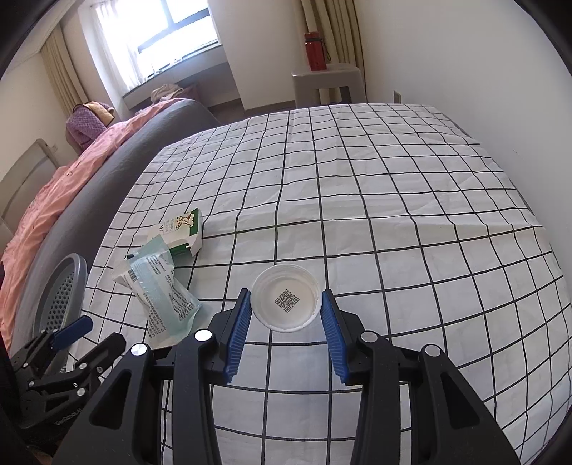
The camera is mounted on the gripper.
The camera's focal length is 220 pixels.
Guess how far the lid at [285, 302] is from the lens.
123 millimeters

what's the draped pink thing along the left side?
It's a pink cloth laid over the grey furniture.

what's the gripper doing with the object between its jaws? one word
Grasping

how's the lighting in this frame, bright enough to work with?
Yes, it's well lit, with daylight coming from a window at the upper left that looks blown out.

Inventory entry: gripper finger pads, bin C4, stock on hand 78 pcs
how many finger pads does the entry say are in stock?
78 pcs

